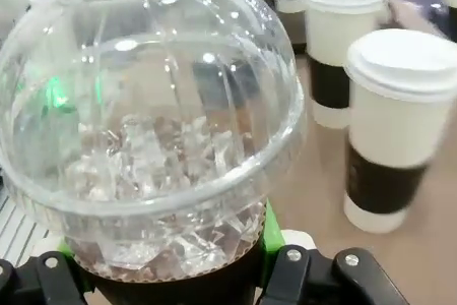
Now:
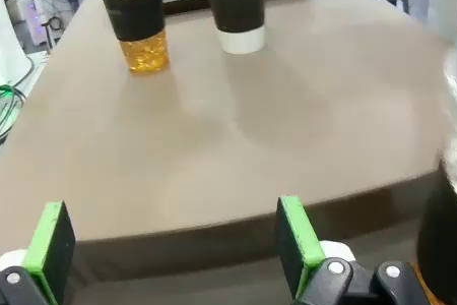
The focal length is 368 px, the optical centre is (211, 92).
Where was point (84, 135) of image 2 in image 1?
hidden
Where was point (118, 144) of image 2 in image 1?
hidden
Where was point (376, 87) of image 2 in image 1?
out of view
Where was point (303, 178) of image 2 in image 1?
out of view
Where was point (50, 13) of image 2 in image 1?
hidden
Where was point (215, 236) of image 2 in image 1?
out of view
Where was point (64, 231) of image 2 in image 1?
on the gripper
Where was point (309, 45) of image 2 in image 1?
hidden
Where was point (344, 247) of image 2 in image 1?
on the gripper
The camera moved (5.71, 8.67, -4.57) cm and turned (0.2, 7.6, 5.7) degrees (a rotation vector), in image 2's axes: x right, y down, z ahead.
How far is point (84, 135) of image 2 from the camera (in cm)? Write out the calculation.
Match in image 1: hidden, so can't triangulate
Estimated depth ≈ 37.7 cm
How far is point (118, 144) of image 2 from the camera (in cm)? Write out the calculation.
Match in image 1: hidden, so can't triangulate
Estimated depth ≈ 35.6 cm
